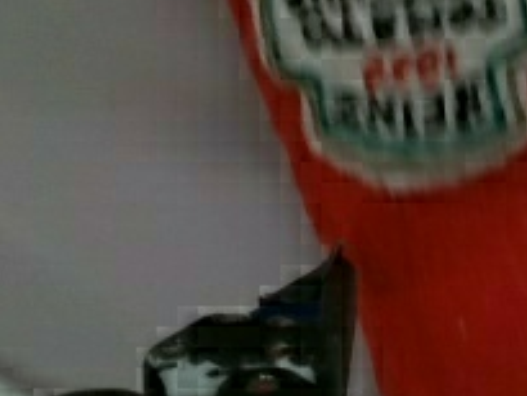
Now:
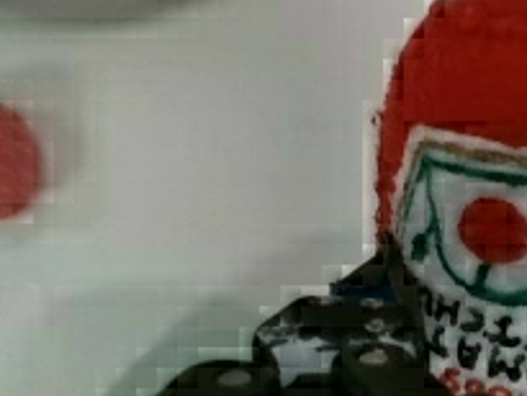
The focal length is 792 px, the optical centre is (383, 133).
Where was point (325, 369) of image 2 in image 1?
on the gripper
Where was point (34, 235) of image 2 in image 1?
out of view
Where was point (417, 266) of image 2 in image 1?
moved
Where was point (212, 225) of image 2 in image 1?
out of view
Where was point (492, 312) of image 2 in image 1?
moved
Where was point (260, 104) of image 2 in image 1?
out of view
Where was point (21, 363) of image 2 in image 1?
out of view
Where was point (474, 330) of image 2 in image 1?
moved
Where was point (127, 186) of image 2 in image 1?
out of view
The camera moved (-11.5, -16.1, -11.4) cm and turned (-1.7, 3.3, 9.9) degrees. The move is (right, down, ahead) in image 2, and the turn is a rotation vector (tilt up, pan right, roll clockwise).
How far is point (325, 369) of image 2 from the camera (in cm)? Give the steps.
Match in image 1: it moves with the camera, so can't triangulate
Estimated depth: about 11.2 cm
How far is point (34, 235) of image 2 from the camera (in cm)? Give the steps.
Match in image 1: out of view, so can't triangulate
Estimated depth: about 31.6 cm
